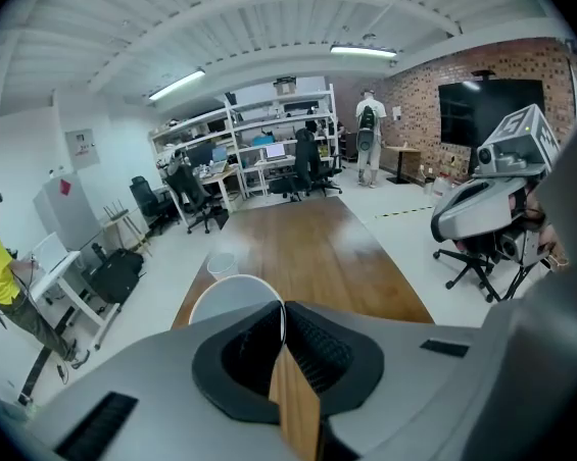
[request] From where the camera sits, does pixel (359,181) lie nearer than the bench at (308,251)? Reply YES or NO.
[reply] NO
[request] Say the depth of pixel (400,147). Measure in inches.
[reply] 112.8
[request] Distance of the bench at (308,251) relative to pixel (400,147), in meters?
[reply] 4.016
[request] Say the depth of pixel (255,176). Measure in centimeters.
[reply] 357.4
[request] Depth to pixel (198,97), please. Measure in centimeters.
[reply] 251.7
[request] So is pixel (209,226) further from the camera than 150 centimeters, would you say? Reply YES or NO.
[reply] YES
